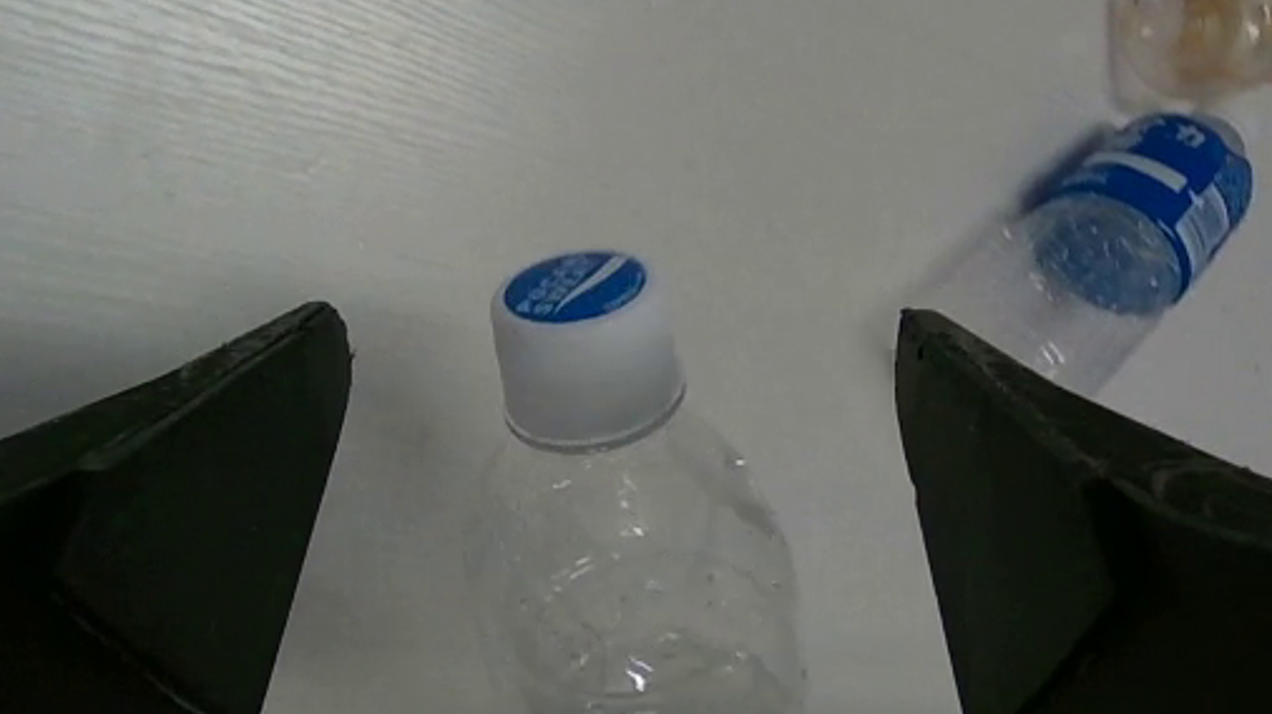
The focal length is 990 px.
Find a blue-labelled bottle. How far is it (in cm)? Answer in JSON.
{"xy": [1064, 285], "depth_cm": 41.7}
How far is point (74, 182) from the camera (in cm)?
23.8
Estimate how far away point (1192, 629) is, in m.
0.065
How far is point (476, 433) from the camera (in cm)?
29.7
